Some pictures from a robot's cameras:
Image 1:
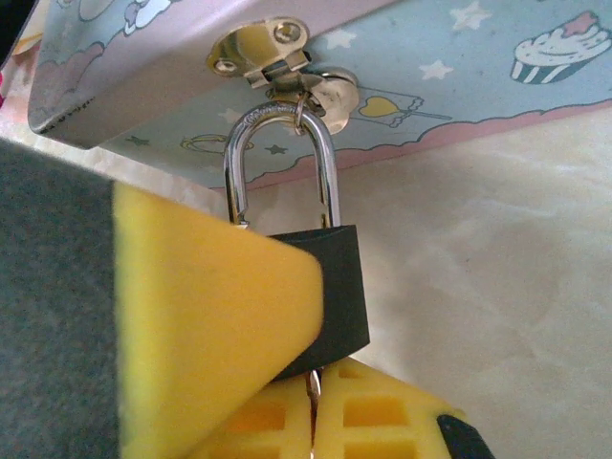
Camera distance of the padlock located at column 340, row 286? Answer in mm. roughly 81mm
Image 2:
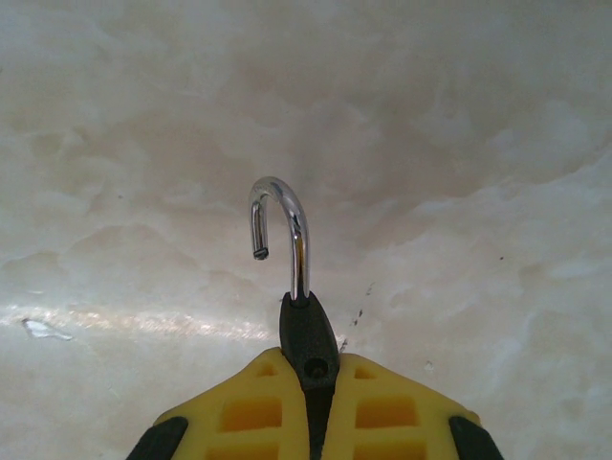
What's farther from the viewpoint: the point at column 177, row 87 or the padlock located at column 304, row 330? the point at column 177, row 87
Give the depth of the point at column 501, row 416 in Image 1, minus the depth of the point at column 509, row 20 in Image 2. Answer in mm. -35mm
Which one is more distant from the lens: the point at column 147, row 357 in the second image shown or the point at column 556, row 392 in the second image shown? the point at column 556, row 392 in the second image shown
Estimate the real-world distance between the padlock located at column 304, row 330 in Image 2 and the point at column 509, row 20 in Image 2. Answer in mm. roughly 123mm
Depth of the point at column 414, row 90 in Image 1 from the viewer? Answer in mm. roughly 89mm
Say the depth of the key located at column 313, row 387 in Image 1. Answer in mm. roughly 74mm
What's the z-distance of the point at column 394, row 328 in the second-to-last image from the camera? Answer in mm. roughly 111mm
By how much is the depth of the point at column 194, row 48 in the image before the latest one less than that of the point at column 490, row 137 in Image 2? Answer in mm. 65mm
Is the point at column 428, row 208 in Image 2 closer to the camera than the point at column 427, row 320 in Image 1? no
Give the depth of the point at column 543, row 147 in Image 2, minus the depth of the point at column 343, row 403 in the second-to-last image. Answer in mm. 70mm
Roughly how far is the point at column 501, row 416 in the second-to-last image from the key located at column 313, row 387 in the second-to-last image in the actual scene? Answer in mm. roughly 52mm
